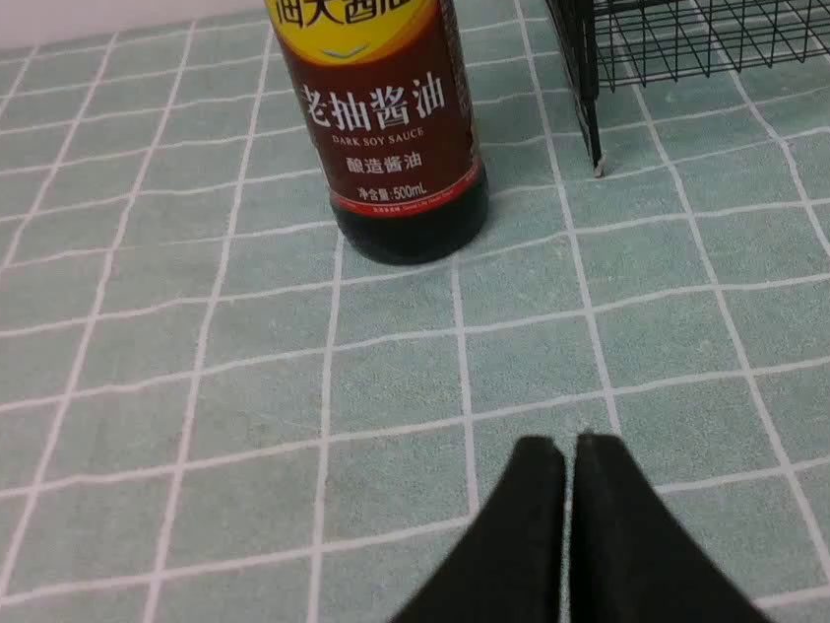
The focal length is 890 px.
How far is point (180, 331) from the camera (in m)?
0.328
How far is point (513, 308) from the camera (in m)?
0.325
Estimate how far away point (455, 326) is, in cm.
31.9
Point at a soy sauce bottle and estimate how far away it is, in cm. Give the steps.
Location: (377, 109)
Endpoints: (297, 94), (463, 64)
Span in pixels = √((463 − 297)² + (94 − 64)²) = 169 px
True span ≈ 5.7 cm
Distance = focal length × true span ÷ span in pixels = 890 × 5.7 ÷ 169 = 30.0 cm
